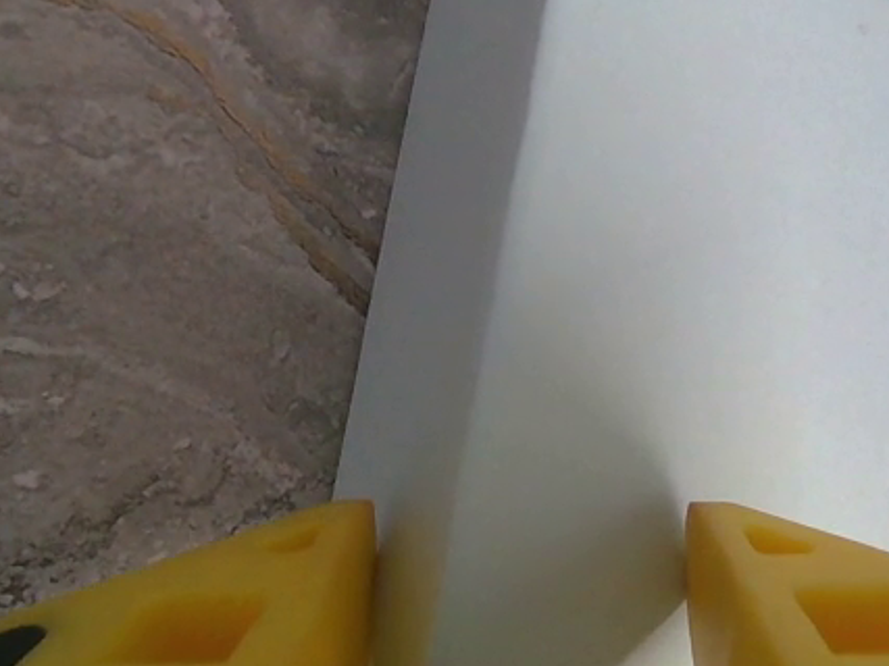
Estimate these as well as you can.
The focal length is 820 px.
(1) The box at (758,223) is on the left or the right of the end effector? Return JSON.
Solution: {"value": "right"}
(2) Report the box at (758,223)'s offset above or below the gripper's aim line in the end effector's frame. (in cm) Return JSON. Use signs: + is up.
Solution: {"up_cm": 3.1}
